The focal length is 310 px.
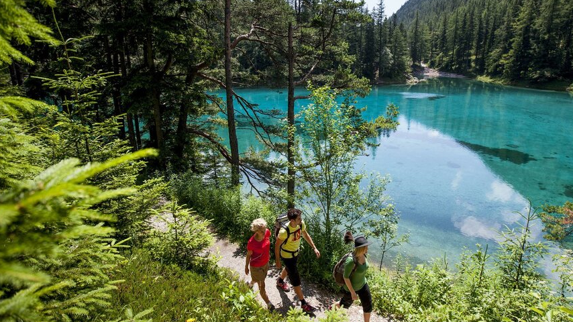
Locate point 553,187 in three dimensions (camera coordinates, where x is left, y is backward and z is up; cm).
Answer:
(-1519, -1817, -151)

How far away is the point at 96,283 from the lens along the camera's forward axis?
2590 millimetres

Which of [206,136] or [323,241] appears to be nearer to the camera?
[323,241]

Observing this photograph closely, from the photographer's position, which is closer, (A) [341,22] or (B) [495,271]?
(B) [495,271]

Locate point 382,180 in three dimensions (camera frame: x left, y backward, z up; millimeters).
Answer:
(-2438, -8040, -491)

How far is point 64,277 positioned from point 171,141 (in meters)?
11.6

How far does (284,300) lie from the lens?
6.13 meters

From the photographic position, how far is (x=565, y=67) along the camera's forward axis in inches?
2085

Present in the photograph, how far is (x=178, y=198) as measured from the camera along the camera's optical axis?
33.5ft

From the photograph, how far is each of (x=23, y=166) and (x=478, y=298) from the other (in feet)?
22.9

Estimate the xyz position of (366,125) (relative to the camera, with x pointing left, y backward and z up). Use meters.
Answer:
(-2.48, -9.75, 1.11)

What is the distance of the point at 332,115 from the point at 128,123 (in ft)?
30.6

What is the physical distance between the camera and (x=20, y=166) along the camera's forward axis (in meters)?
1.89

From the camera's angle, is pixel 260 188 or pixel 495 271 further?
pixel 260 188

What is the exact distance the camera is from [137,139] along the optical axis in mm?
13901

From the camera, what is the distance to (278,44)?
12.5m

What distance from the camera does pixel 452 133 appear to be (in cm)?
3032

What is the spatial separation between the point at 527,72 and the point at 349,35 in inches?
1256

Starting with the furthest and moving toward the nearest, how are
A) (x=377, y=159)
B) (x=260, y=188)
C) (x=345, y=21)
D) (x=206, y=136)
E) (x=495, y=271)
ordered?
(x=377, y=159) > (x=260, y=188) > (x=206, y=136) > (x=345, y=21) > (x=495, y=271)

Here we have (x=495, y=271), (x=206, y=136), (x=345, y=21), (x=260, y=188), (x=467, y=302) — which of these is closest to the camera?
(x=467, y=302)

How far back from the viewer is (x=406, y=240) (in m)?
7.60

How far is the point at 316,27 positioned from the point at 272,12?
2.04m

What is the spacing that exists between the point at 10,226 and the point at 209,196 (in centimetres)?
859
